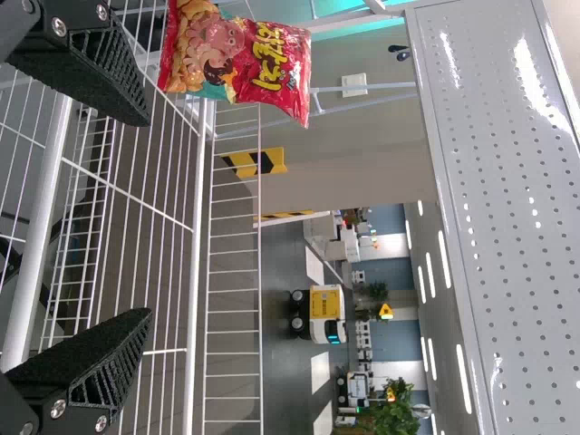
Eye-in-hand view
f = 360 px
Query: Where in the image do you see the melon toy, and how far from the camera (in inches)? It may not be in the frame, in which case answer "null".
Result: null
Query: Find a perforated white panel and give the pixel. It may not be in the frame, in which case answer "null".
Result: (497, 208)
